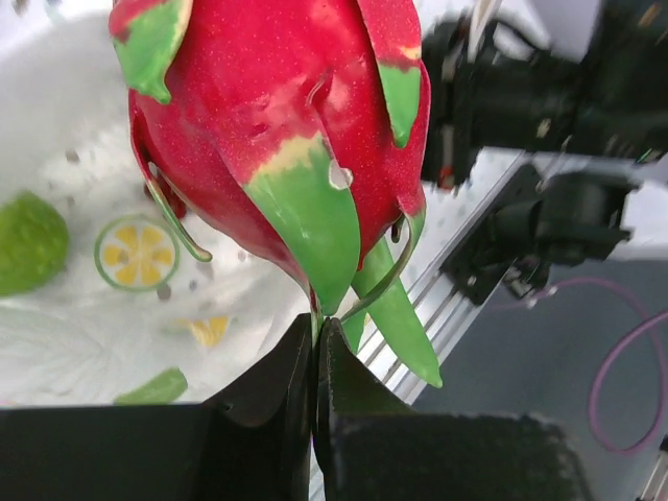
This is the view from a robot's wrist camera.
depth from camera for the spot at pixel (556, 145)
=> It's roughly 247 mm from the lens.
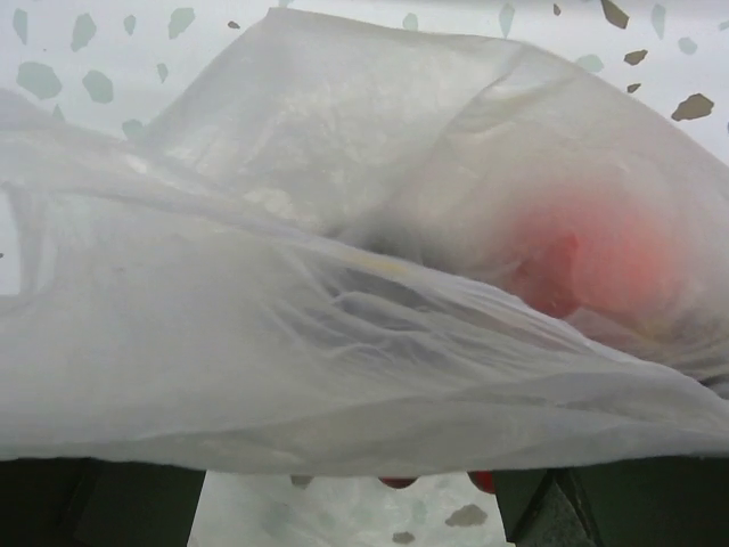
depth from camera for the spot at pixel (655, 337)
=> It's roughly 199 mm from the lens.
